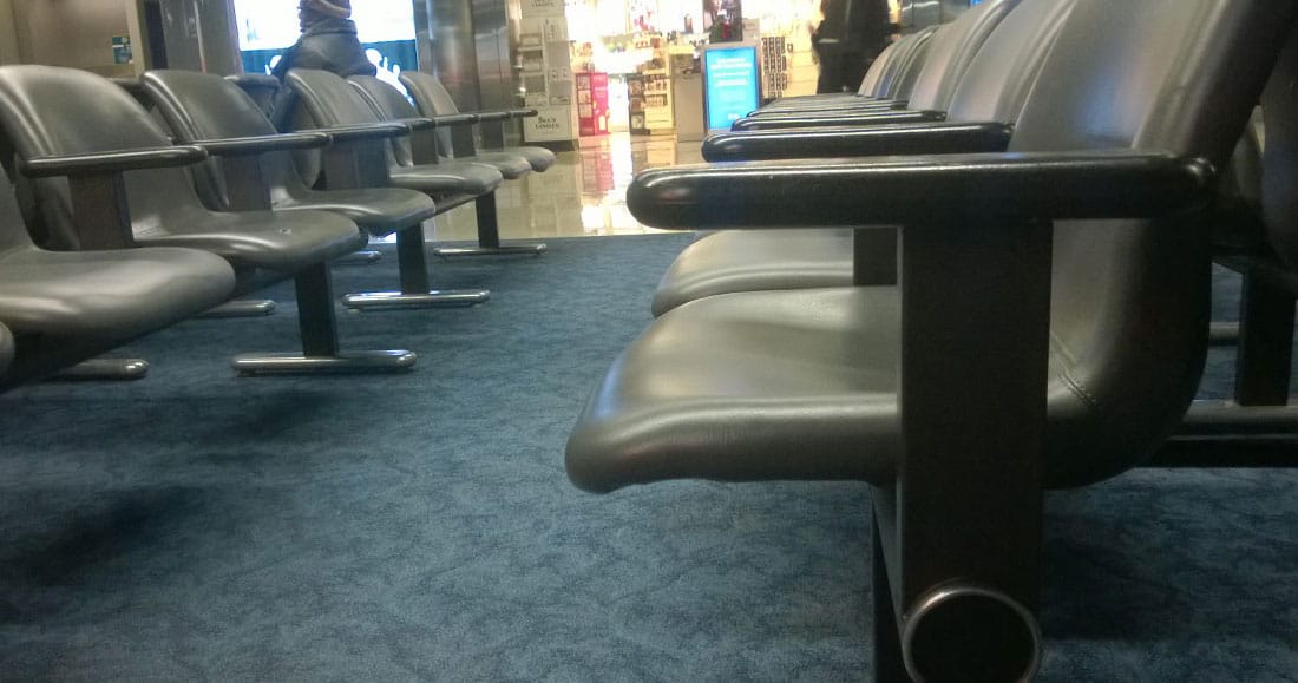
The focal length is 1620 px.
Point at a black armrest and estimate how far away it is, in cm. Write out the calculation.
Location: (918, 191)
Opposite edges: (627, 202), (1208, 181)
Apparent size = √((1208 − 627)² + (202 − 181)²) = 581 px
Physical size ≈ 47.2 cm
Distance from the camera = focal length × physical size / apparent size = 1620 × 47.2 / 581 = 131.6 cm
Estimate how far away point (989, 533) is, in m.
1.371
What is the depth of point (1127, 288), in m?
1.380
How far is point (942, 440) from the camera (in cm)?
136.3
